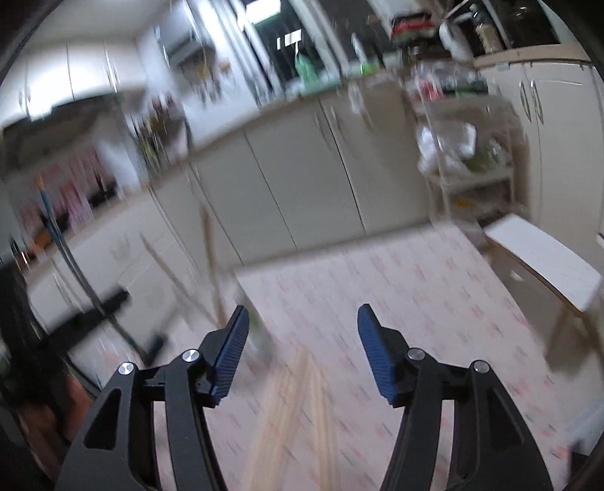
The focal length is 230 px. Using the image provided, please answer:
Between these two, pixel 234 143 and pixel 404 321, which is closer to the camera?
pixel 404 321

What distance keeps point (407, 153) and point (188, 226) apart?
1.270m

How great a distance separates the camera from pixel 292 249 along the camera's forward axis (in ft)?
4.209

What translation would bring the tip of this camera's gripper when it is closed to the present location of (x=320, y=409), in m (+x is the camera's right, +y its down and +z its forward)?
(0.015, 0.113, 0.057)

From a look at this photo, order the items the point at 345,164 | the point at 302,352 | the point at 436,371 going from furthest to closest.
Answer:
1. the point at 345,164
2. the point at 302,352
3. the point at 436,371

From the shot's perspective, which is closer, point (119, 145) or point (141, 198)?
point (141, 198)

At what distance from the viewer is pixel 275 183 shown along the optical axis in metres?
1.069

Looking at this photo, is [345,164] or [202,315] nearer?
[202,315]

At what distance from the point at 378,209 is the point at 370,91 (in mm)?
549

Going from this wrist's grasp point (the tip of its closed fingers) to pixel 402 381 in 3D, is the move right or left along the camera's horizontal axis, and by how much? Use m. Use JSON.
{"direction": "right", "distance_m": 0.032}

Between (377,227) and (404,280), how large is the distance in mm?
867

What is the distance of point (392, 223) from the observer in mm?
1068

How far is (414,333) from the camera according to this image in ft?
0.707

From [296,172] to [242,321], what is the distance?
0.998 m

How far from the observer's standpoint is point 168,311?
1.188 m

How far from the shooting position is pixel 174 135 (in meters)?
1.437

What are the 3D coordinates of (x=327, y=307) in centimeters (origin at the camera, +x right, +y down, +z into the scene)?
(3.2, 7.1, 30.3)

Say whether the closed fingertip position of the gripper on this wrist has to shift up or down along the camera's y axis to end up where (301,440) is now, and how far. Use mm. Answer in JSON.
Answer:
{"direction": "down", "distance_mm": 135}

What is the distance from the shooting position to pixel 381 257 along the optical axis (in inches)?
13.35

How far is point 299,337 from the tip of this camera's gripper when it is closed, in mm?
163

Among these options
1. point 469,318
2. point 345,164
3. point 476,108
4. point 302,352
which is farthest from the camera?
point 345,164

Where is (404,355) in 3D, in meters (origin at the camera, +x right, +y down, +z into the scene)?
(0.036, 0.037, 0.073)

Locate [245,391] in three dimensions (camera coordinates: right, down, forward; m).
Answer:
(-0.068, 0.160, 0.231)

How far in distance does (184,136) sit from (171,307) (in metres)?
1.240

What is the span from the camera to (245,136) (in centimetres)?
95.4

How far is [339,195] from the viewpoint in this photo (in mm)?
1046

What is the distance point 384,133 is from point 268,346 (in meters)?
0.896
